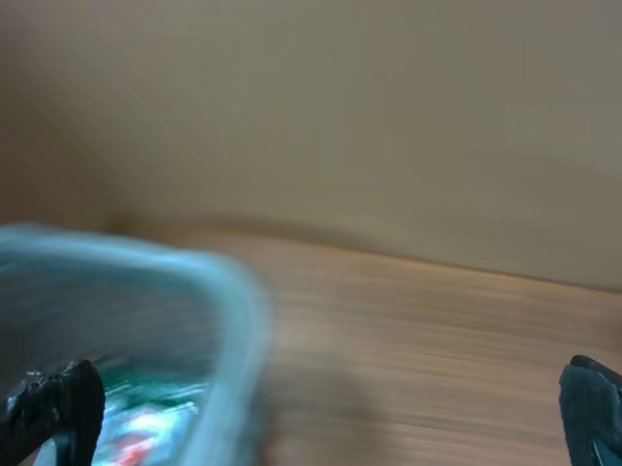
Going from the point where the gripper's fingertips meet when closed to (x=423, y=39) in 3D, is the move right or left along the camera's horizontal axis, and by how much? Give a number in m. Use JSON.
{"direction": "right", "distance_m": 0.093}

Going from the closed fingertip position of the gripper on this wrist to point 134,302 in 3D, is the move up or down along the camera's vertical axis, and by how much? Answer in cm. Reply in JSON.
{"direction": "down", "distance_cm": 2.8}

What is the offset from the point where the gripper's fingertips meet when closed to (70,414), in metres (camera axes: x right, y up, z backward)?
(-0.052, -0.001, 0.011)

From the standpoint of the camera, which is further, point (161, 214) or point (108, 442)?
point (161, 214)

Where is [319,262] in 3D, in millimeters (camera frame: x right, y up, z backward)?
(15, -46, -671)

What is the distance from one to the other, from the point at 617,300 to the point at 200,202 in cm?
64.9

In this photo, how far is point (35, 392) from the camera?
8.0 cm

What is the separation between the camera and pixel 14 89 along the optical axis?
1.842 feet

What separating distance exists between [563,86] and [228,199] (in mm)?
470

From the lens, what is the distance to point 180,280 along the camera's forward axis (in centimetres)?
33.5

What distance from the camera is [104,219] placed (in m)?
0.753

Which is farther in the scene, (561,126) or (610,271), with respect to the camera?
(610,271)

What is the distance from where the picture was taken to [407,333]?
58.6 cm

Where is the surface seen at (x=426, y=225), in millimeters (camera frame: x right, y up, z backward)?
(163, 10, -578)

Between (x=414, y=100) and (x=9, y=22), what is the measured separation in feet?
1.476

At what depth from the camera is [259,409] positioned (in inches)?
21.55

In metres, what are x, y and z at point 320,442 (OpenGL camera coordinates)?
(0.013, -0.258, -0.517)

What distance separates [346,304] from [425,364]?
0.459ft

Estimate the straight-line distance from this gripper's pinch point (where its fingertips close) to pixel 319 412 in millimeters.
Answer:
484

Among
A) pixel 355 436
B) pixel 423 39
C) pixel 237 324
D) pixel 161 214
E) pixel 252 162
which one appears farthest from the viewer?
pixel 161 214

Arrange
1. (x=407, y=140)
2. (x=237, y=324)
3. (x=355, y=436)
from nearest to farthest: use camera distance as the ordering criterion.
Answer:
(x=237, y=324), (x=407, y=140), (x=355, y=436)

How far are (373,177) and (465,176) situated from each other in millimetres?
112

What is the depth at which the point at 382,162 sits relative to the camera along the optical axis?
1.650 feet

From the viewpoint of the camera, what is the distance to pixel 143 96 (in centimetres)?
52.4

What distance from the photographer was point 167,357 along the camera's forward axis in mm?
493

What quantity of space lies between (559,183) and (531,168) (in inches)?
1.52

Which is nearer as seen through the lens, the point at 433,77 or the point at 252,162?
the point at 433,77
